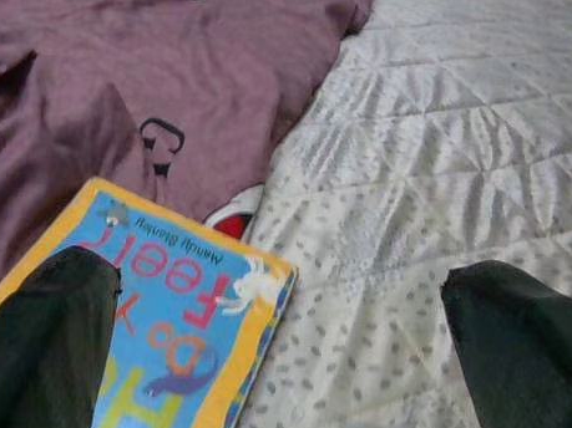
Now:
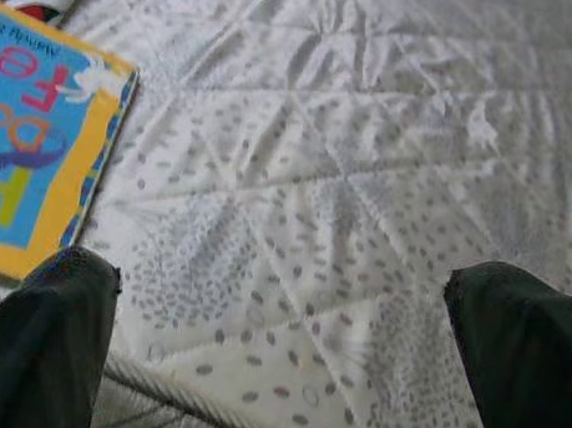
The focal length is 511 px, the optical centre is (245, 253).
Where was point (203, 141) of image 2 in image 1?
[402, 332]
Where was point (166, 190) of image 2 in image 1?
[381, 398]
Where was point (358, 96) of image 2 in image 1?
[539, 244]
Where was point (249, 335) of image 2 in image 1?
out of view
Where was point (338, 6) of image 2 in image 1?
[492, 136]
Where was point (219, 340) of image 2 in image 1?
out of view
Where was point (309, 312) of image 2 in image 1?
out of view
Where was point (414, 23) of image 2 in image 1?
out of view
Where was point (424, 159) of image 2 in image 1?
out of view
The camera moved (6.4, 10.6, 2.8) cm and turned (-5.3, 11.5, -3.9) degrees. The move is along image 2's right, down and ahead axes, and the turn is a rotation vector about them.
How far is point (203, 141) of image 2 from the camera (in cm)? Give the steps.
Same point in image 1: (402, 332)
Lens distortion: small
Without the rotation = (402, 332) rotated by (5.3, -11.5, 3.9) degrees = (290, 288)
Shift in y = 288 - 141 = 147 px
Pixels from centre = 288 - 253 = 35 px
Depth = (focal length * move down - pixels from centre * move ahead) / shift = (511 * 10.6 - 35 * 2.8) / 147 = (5416.6 - 98) / 147 = 5318.6 / 147 = 36.2 cm
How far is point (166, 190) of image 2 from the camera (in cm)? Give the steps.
Same point in image 1: (381, 398)
Lens distortion: small
Without the rotation = (381, 398) rotated by (5.3, -11.5, 3.9) degrees = (266, 349)
Shift in y = 349 - 190 = 159 px
Pixels from centre = 349 - 253 = 96 px
Depth = (focal length * move down - pixels from centre * move ahead) / shift = (511 * 10.6 - 96 * 2.8) / 159 = (5416.6 - 268.8) / 159 = 5147.8 / 159 = 32.4 cm
